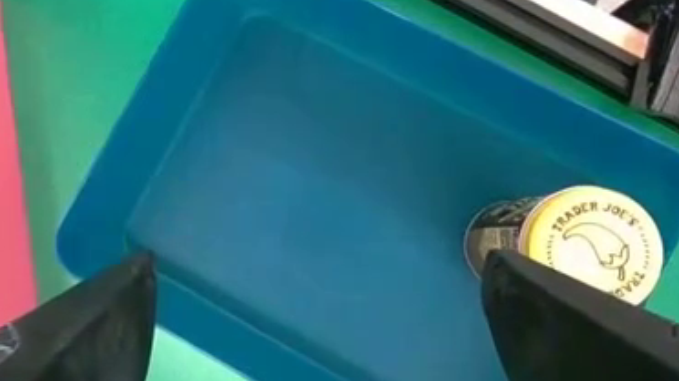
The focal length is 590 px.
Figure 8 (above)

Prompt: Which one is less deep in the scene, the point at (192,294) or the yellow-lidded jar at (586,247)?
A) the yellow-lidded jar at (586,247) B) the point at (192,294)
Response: A

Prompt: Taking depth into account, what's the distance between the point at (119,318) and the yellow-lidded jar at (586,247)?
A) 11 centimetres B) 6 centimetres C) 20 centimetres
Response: C

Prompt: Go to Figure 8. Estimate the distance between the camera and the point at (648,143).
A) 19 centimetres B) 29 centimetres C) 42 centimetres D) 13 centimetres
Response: B

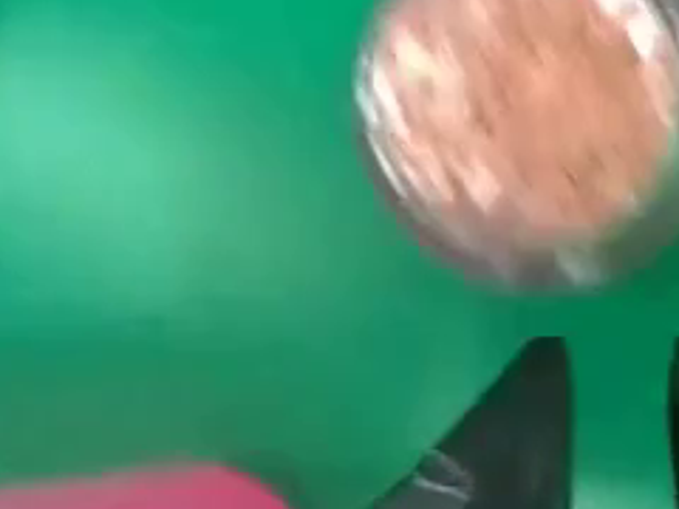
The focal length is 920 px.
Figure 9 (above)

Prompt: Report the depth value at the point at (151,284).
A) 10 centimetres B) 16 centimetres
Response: B

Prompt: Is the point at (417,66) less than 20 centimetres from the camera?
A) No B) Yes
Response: B

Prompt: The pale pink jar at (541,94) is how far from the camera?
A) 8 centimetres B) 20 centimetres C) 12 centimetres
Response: A

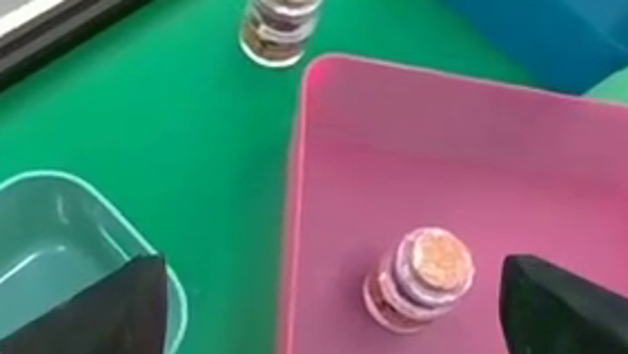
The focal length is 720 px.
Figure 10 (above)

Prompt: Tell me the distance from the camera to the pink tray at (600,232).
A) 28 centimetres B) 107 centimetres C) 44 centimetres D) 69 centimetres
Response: C

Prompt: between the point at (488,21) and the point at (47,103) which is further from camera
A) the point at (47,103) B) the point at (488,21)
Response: B

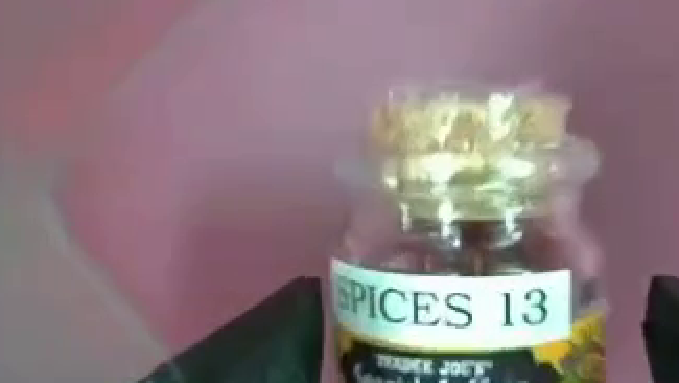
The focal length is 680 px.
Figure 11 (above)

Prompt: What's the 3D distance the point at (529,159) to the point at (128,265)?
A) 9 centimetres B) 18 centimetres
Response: A

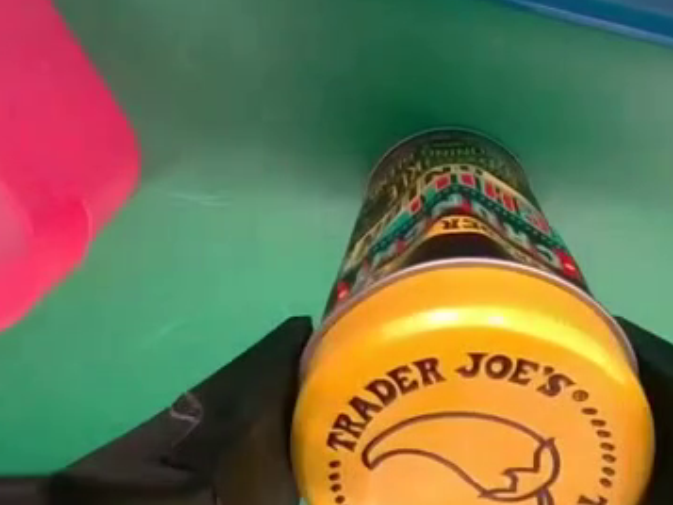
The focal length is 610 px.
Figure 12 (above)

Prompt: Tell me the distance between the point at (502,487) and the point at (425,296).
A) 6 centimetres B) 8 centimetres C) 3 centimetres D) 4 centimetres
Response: C

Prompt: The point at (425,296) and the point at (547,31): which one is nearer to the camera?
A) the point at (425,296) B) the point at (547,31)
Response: A

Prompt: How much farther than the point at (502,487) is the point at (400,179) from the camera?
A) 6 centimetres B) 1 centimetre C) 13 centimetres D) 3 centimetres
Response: A

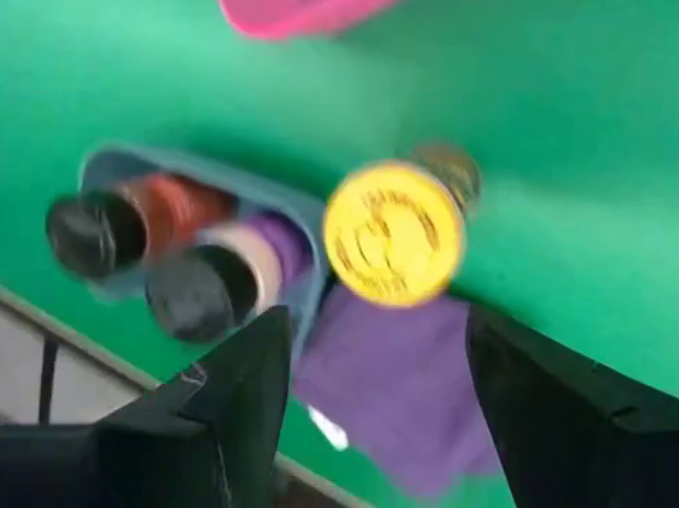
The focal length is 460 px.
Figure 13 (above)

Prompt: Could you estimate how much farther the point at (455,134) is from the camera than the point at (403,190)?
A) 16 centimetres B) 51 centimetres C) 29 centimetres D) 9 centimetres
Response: D

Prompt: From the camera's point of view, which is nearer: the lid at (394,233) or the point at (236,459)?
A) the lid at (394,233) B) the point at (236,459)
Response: B

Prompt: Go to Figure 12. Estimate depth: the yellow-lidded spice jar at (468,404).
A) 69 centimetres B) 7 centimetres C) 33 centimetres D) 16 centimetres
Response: B

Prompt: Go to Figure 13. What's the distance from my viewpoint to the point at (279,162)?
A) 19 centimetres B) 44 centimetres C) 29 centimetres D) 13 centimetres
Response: C

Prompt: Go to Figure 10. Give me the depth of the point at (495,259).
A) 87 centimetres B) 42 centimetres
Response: B

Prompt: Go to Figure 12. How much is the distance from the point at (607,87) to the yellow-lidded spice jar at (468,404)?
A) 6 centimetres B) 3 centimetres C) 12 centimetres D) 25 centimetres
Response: C

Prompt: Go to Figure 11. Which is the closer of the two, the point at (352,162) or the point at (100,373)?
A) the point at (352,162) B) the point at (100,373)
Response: A

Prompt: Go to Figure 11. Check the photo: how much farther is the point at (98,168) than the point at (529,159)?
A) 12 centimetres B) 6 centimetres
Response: B

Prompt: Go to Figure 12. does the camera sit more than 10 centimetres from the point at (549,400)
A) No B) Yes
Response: A

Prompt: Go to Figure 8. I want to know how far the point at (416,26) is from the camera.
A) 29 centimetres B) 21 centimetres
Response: A

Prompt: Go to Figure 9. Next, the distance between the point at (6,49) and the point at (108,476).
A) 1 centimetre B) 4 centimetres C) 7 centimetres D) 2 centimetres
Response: C

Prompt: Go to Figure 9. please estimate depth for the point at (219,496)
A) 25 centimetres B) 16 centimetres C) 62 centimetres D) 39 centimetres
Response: B

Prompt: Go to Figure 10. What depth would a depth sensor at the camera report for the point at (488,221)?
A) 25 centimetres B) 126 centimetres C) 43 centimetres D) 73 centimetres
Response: C

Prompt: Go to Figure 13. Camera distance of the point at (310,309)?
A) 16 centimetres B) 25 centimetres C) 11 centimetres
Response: B

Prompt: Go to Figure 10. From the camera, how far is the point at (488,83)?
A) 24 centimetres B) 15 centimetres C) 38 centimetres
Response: C

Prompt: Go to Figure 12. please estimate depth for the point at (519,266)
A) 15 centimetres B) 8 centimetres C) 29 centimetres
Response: B

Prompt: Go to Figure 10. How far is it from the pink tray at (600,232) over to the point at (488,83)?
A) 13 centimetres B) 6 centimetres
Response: A

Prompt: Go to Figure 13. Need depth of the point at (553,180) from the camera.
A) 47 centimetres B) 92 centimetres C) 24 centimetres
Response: C

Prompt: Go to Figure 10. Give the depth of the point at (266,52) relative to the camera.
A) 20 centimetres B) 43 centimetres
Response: B

